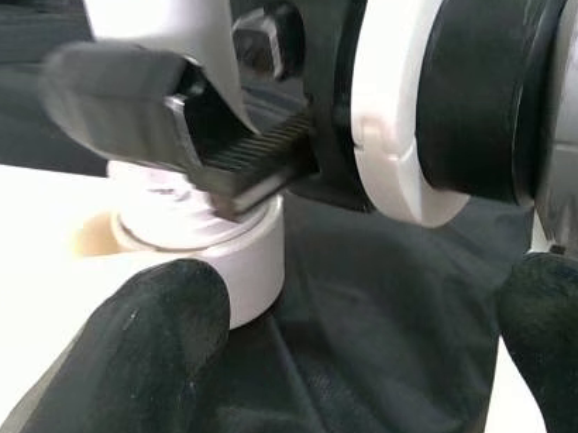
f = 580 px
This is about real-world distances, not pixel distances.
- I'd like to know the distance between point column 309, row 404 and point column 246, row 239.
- 2.2 in
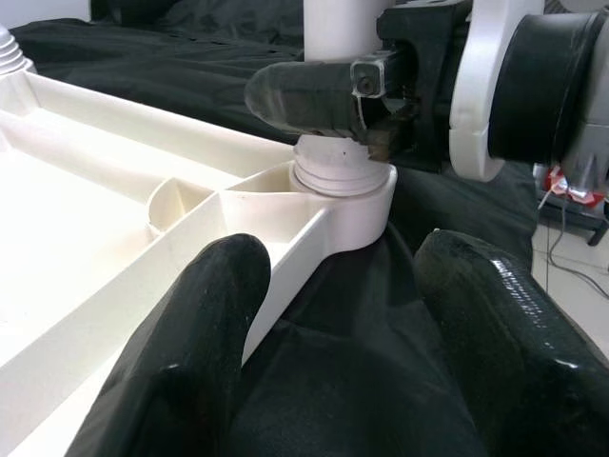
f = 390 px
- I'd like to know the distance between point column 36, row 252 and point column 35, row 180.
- 3.3 in
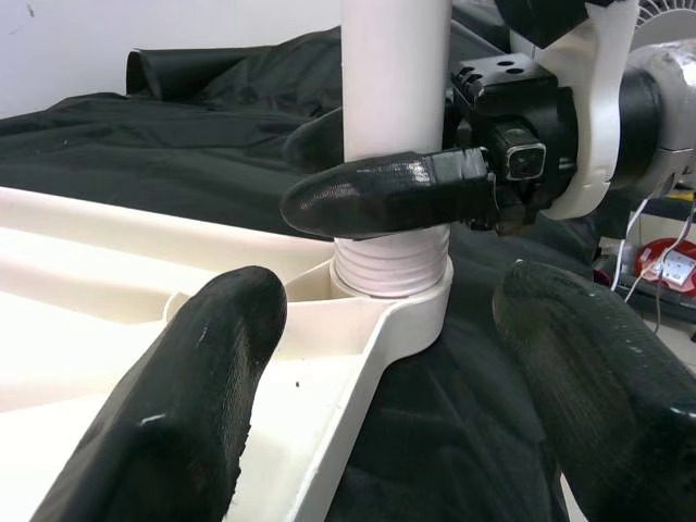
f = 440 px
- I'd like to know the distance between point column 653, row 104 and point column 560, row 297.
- 4.7 in
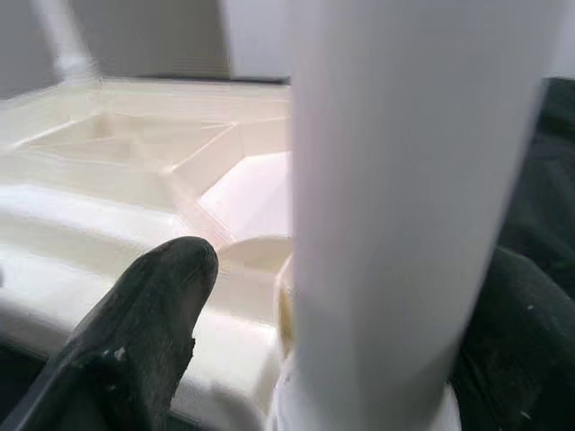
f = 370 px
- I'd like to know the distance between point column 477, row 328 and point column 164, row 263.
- 2.5 in
